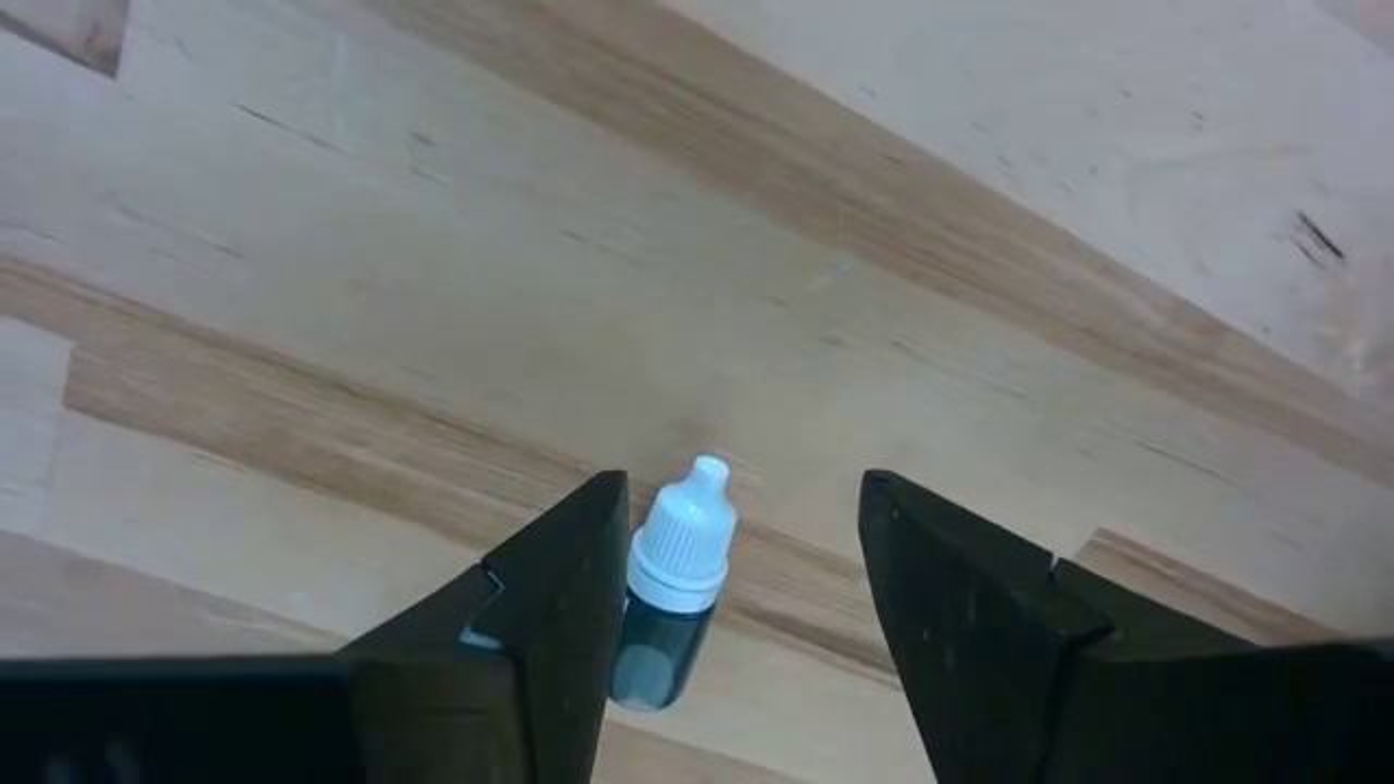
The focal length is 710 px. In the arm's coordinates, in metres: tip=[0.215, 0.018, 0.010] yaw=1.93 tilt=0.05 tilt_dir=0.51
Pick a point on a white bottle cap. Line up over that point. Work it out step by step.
White bottle cap: at (680, 547)
Going straight down, the gripper lands at: (750, 441)
Gap right in the picture ≈ -0.013 m
Gap up in the picture ≈ -0.012 m
Picture right, in the arm's axes = (cos(yaw), sin(yaw)) = (cos(1.93), sin(1.93)) = (-0.352, 0.936)
Picture up, in the arm's axes = (-sin(yaw), cos(yaw)) = (-0.936, -0.352)
Move = gap right × picture right + gap up × picture up = -0.013 × (-0.352, 0.936) + (-0.012) × (-0.936, -0.352) = (0.016, -0.008) m
Target = tip + move = (0.215, 0.018) + (0.016, -0.008) = (0.231, 0.010) m
Length of the move = √(0.016² + (-0.008)²) = 0.018 m
Lined up already (within 0.02 m)? 0.018 < 0.02, so yes
